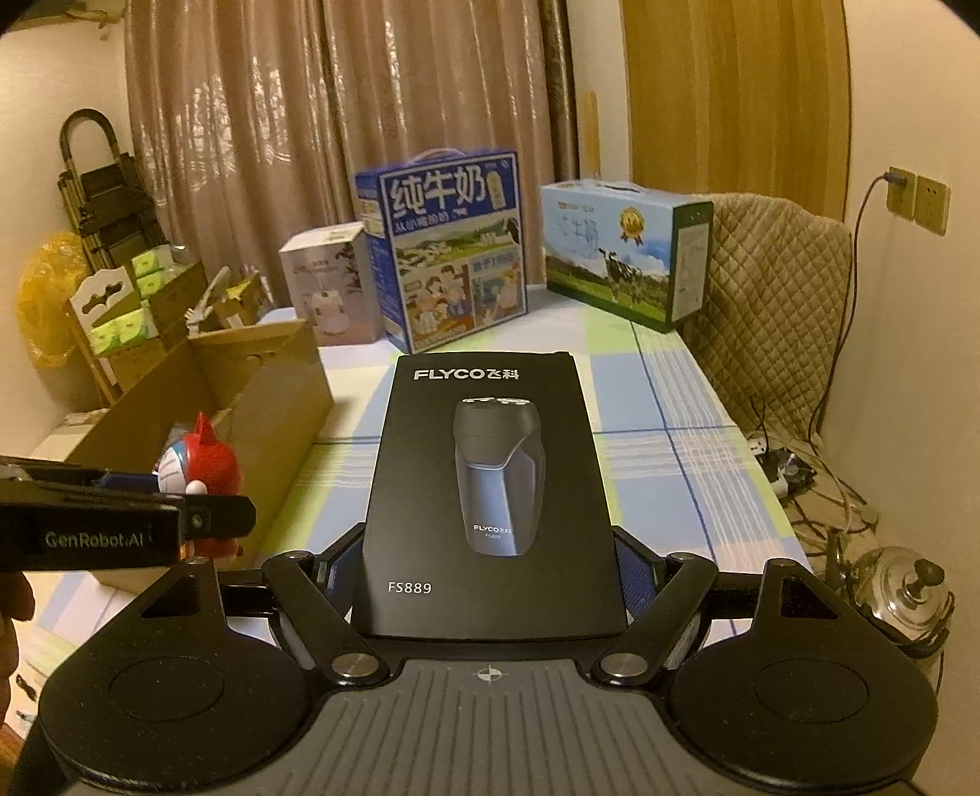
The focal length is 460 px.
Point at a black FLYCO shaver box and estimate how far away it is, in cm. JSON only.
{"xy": [490, 484], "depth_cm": 13.4}
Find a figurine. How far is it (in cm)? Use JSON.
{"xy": [202, 456], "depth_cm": 18.0}
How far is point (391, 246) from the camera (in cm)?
57.1
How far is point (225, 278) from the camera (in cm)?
124.7
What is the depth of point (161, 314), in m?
1.085
